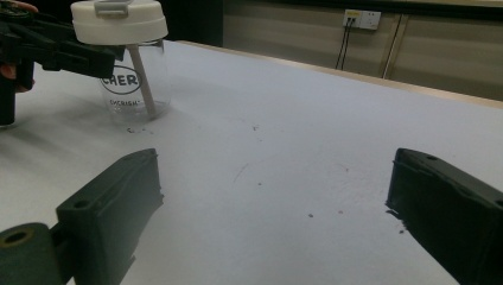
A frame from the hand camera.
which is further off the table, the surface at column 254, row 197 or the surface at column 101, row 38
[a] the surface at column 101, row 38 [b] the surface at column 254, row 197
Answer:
[a] the surface at column 101, row 38
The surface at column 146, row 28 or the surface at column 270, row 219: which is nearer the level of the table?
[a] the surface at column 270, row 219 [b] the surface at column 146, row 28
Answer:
[a] the surface at column 270, row 219
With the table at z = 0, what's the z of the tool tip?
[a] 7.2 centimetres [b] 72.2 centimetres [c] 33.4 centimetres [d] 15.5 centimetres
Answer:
[a] 7.2 centimetres
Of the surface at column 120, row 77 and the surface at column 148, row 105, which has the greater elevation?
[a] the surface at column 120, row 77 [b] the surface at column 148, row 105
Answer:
[a] the surface at column 120, row 77
